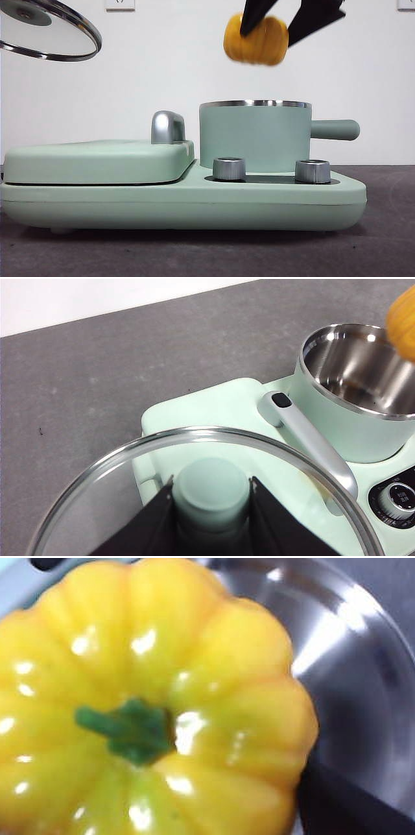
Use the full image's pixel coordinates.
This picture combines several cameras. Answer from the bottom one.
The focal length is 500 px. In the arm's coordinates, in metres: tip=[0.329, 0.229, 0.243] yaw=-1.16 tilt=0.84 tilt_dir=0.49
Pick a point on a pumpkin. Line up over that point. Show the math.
Pumpkin: at (136, 728)
Where the gripper would land: (143, 775)
Gap right in the image ≈ 0.000 m
Gap up in the image ≈ 0.003 m
Image right, in the arm's axes = (cos(yaw), sin(yaw)) = (cos(-1.16), sin(-1.16)) = (0.399, -0.917)
Image up, in the arm's axes = (-sin(yaw), cos(yaw)) = (0.917, 0.399)
Move = gap right × image right + gap up × image up = 0.000 × (0.399, -0.917) + 0.003 × (0.917, 0.399) = (0.003, 0.001) m
Target = tip + move = (0.329, 0.229) + (0.003, 0.001) = (0.332, 0.230) m
Length of the move = √(0.003² + 0.001²) = 0.003 m
Lined up before moving (within 0.02 m)? 0.003 < 0.02, so yes
